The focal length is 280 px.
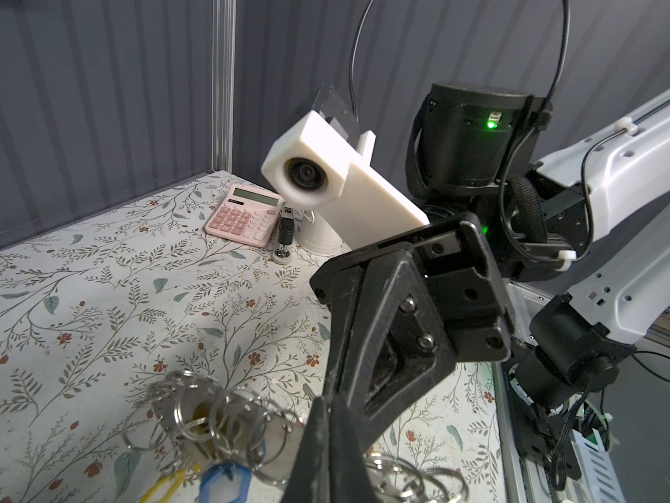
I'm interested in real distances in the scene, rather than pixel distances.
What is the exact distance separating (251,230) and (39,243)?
0.314m

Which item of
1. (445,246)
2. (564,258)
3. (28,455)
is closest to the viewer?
(445,246)

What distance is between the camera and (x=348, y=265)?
166 millimetres

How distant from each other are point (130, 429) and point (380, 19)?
0.697 metres

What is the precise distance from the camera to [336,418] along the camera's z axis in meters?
0.082

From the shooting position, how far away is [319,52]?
0.600 meters

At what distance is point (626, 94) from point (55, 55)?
88.3cm

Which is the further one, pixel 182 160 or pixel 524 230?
pixel 182 160

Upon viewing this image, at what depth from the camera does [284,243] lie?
0.499 m

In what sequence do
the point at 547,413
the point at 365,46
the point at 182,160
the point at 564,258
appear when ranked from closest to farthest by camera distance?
the point at 564,258
the point at 547,413
the point at 365,46
the point at 182,160

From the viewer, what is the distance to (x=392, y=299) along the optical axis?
12.9 cm

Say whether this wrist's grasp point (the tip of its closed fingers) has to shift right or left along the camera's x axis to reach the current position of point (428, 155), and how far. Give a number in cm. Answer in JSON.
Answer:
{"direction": "right", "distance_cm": 6.7}

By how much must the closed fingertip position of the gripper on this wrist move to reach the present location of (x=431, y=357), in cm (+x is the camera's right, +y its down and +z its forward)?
(5.1, -0.1, 4.9)

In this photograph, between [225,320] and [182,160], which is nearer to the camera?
[225,320]

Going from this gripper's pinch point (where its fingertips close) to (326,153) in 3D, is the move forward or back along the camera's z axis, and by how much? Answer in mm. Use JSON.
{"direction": "forward", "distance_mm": 26}

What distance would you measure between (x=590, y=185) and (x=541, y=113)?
77mm

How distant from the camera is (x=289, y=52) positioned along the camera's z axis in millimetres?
619

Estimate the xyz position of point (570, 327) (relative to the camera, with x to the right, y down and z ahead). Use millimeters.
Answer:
(281, 84, 345)

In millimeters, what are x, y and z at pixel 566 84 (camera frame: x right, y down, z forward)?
(397, -268, 496)

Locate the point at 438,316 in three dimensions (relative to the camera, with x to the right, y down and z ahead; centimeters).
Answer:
(5.3, 3.1, 14.7)

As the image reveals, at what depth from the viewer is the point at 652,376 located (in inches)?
20.61

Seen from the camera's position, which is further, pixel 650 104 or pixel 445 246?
pixel 650 104

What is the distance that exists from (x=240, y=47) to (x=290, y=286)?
550mm

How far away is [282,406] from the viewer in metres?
0.321

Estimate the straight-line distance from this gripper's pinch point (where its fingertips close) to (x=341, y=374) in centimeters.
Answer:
2.4

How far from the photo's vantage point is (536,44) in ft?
1.595

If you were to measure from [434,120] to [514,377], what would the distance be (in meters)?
0.402
